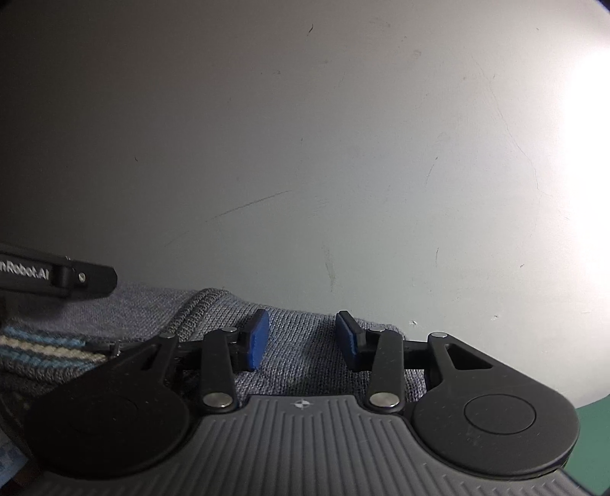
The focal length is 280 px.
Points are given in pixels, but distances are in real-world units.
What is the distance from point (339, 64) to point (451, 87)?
5.13 inches

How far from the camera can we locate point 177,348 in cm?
8.2

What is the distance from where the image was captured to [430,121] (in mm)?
272

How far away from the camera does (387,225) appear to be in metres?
0.319

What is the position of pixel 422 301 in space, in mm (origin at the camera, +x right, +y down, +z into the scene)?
(150, 66, 336)

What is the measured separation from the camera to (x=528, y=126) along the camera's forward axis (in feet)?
0.787

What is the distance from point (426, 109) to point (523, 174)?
144 millimetres

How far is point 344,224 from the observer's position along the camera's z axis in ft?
1.079

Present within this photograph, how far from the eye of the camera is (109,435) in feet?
0.122

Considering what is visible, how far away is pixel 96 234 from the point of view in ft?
1.390

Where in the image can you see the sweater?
[305, 355]

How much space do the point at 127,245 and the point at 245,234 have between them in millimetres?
227

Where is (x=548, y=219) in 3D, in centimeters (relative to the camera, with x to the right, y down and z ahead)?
(31.4, -3.8, 26.5)

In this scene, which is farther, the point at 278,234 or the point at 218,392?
the point at 278,234

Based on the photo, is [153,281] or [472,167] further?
[153,281]

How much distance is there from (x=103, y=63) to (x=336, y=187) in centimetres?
45.7

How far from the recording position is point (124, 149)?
1.185 ft

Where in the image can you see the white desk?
[305, 153]

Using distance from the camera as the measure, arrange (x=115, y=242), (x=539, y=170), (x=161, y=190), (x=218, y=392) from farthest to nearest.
(x=115, y=242) > (x=161, y=190) > (x=539, y=170) > (x=218, y=392)

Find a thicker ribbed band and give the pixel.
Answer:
(197, 305)
